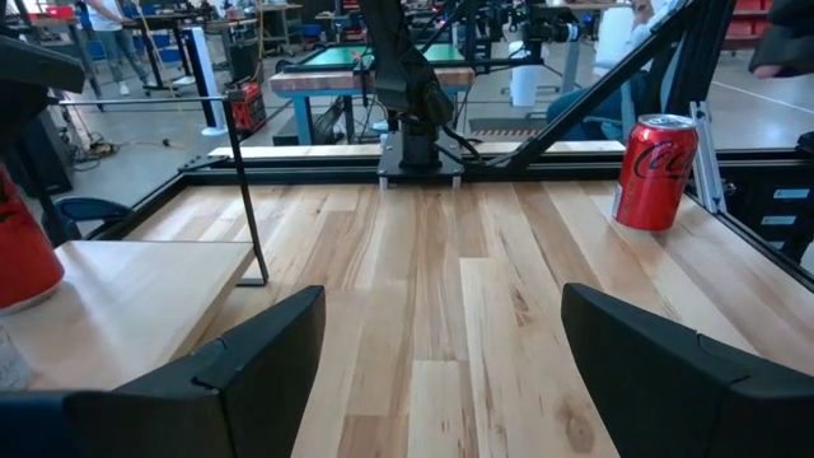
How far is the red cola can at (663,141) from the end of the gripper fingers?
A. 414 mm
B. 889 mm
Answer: A
